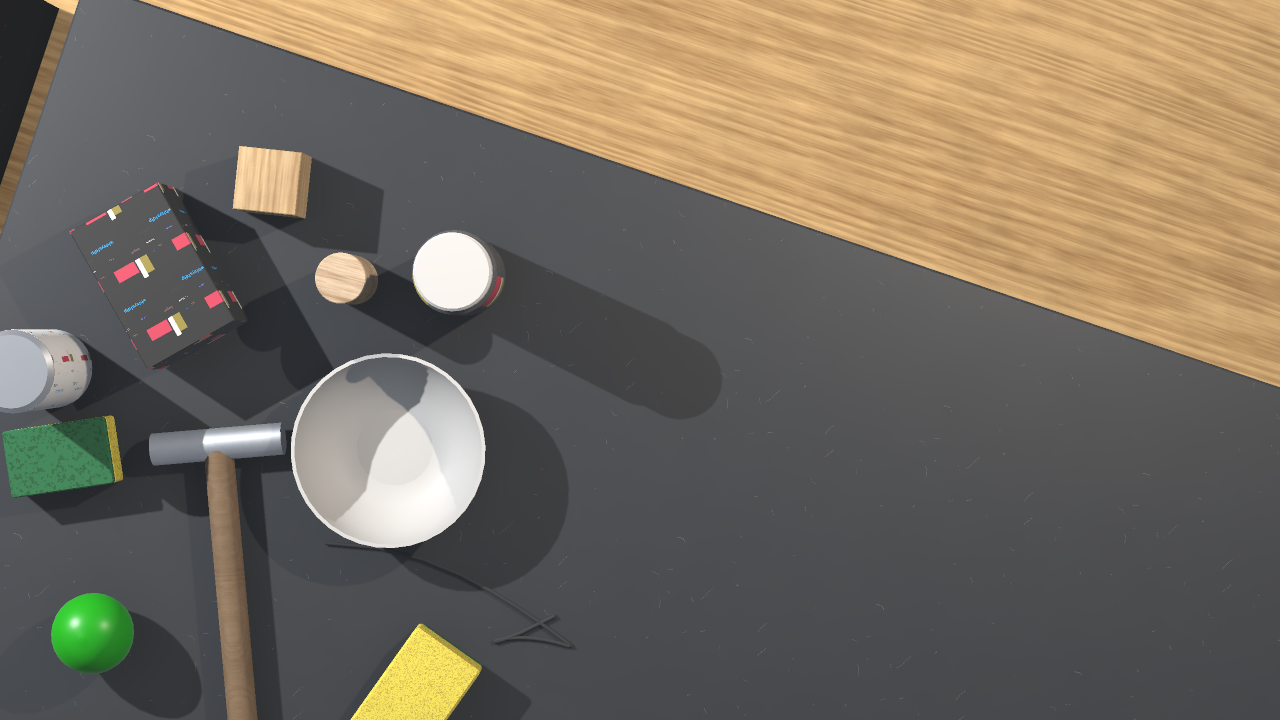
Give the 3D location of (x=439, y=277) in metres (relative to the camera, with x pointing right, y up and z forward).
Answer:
(-0.157, 0.065, 1.632)

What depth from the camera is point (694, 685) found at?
176.7 cm

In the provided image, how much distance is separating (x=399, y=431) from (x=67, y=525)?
0.961ft

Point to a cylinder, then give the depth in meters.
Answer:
[346,279], 1.685 meters

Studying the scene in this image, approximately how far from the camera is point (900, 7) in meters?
2.473

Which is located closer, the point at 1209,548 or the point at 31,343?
the point at 31,343

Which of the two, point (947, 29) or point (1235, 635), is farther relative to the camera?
point (947, 29)

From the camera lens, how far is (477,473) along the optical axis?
172.1 cm

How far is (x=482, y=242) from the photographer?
1651 mm

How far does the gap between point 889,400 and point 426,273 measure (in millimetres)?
413

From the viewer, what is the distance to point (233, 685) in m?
1.742

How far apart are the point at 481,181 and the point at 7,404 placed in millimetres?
426

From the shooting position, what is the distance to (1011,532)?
1.764 metres

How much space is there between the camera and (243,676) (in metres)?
1.744

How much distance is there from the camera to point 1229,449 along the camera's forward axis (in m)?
1.763

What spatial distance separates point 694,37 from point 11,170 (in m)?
0.827

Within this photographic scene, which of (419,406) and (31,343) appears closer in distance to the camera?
(31,343)

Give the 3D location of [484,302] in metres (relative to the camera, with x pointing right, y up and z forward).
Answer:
(-0.123, 0.046, 1.655)

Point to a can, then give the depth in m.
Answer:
(41, 369), 1.642 m
